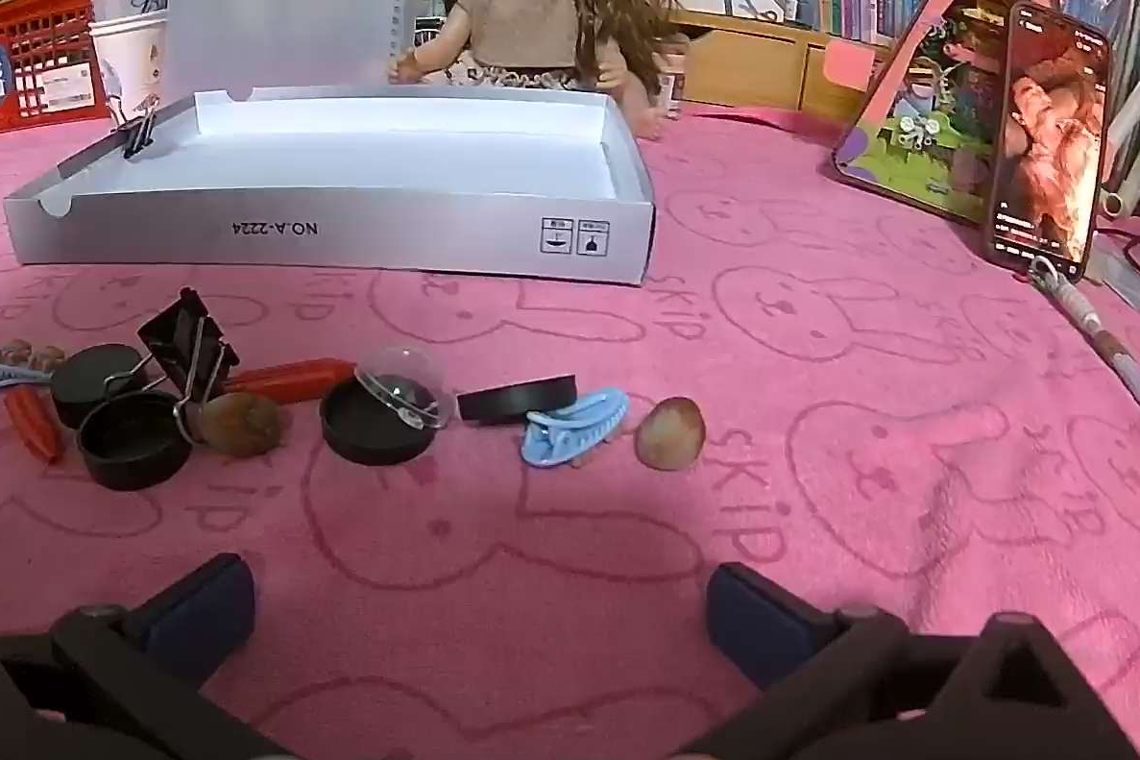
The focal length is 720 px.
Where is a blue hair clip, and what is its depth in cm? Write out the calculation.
Location: (567, 432)
Opposite edges: (523, 446), (625, 413)
Apparent span = √((625 − 523)² + (446 − 413)²) = 107 px
Physical span ≈ 3.1 cm
Distance = focal length × physical span ÷ apparent span = 720 × 3.1 ÷ 107 = 20.9 cm
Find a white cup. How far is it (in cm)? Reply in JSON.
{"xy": [129, 47], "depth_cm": 50.0}
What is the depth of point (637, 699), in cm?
13.8
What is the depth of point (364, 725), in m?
0.13
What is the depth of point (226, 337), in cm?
24.5
